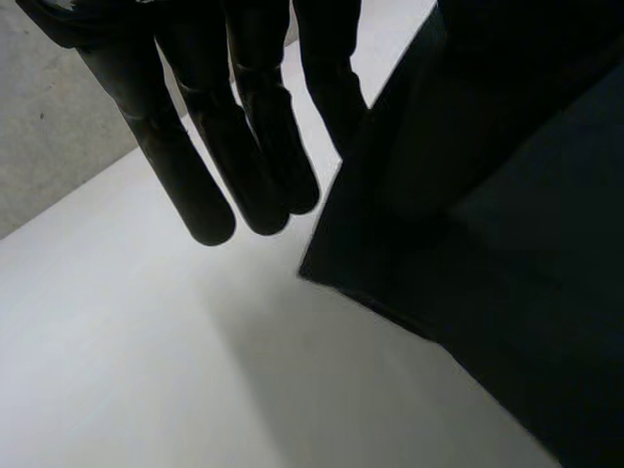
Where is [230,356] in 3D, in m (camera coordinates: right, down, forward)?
(-0.048, 0.069, 0.221)

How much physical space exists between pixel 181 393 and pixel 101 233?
0.262m

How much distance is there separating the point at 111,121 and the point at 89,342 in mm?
390

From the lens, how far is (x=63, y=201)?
1.750ft

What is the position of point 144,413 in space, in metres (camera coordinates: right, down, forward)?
(-0.092, 0.097, 0.209)

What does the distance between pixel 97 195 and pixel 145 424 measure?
1.246ft

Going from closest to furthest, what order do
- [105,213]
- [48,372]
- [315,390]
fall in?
1. [315,390]
2. [48,372]
3. [105,213]

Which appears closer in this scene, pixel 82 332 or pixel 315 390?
pixel 315 390

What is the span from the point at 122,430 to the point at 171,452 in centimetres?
3.9

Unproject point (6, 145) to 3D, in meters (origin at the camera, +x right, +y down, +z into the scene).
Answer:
(-0.400, -0.120, 0.495)

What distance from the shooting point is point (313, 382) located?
19.3cm

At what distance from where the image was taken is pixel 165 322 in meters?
0.259

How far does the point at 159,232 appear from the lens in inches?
13.99

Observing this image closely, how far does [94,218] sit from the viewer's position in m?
0.442

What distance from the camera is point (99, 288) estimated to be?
12.74 inches

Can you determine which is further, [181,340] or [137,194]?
[137,194]

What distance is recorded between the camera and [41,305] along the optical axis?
341 millimetres

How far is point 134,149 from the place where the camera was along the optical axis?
576mm

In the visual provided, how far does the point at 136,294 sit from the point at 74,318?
0.059 meters

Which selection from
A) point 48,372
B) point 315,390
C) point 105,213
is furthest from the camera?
point 105,213

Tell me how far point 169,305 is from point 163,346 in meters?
0.036

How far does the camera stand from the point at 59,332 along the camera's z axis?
0.976 ft

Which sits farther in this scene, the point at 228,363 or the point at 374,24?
the point at 374,24
